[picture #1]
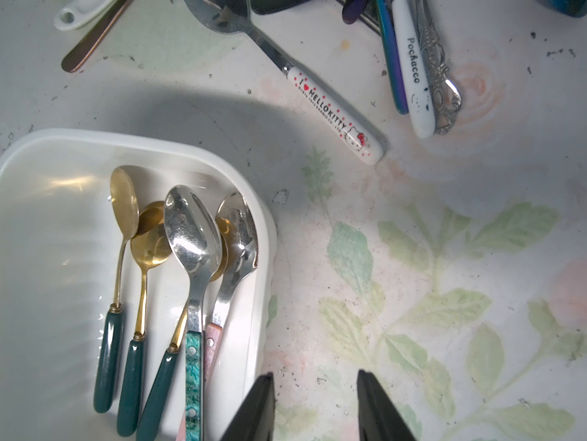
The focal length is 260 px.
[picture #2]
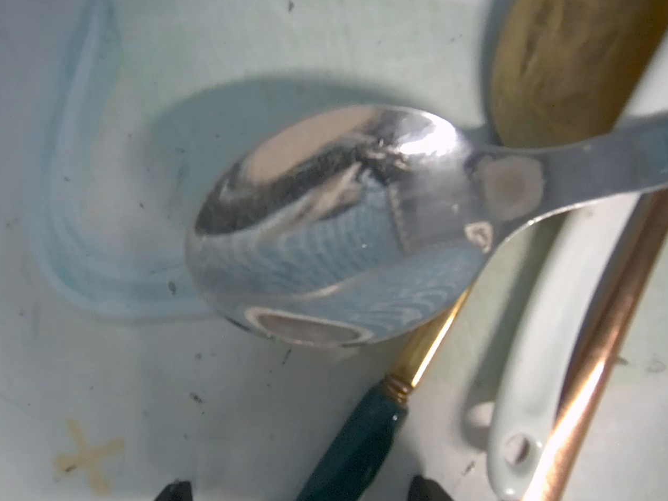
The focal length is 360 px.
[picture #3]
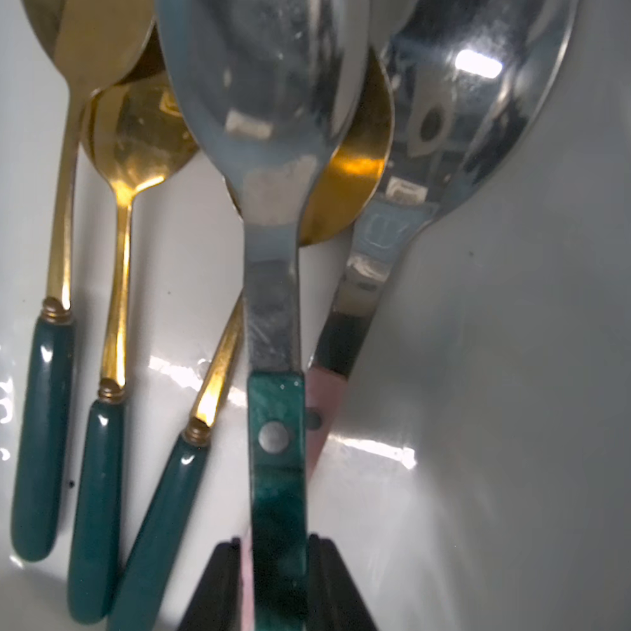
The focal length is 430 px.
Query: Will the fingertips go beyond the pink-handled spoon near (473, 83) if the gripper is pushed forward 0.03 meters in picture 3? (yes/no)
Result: no
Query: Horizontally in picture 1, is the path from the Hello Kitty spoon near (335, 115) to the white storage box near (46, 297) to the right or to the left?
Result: left
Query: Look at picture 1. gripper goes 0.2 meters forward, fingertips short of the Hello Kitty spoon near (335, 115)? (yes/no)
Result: no
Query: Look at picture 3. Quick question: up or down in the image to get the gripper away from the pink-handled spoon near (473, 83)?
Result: down
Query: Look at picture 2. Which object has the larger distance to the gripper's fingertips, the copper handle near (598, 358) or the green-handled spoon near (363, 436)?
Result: the copper handle
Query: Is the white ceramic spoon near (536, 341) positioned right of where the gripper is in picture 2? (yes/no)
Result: yes
